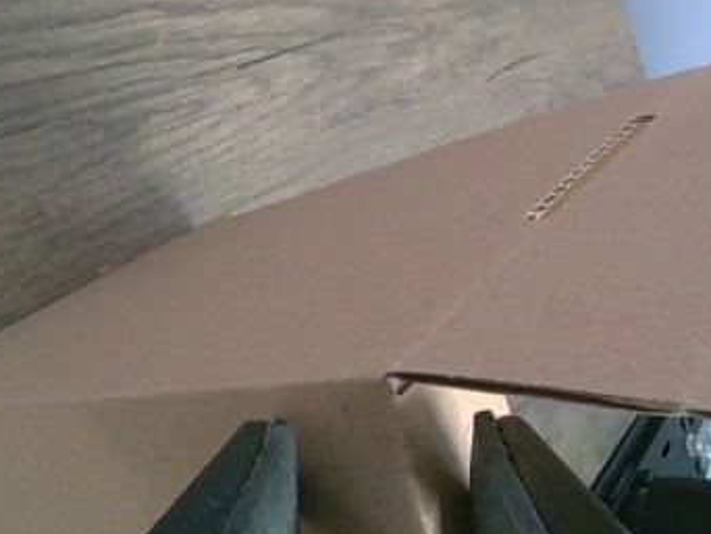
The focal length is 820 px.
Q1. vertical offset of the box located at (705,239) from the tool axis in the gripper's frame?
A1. Up by 2.3cm

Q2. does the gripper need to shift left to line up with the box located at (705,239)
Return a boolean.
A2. False

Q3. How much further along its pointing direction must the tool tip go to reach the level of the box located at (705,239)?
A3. About 1.4cm

